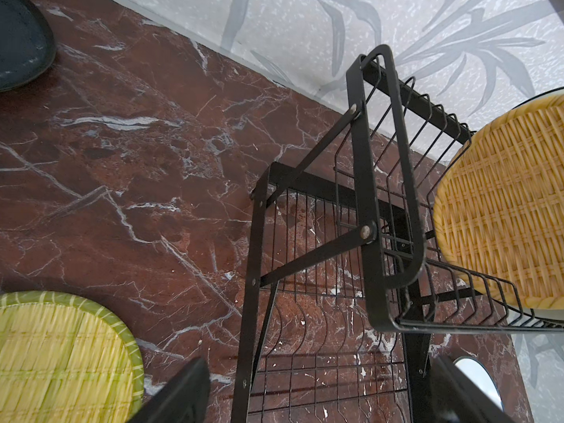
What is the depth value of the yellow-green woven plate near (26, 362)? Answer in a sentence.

The distance between the lens and the yellow-green woven plate near (26, 362) is 0.223 metres.

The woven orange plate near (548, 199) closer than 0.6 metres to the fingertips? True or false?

True

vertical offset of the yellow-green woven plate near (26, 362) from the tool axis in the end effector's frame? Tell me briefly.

It's 0.113 metres down in the gripper's frame.

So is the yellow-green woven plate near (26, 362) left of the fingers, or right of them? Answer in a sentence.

To line up with the yellow-green woven plate near (26, 362), the gripper must shift left.

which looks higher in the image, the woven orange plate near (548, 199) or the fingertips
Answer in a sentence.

In the image, the woven orange plate near (548, 199) appears higher than the fingertips.

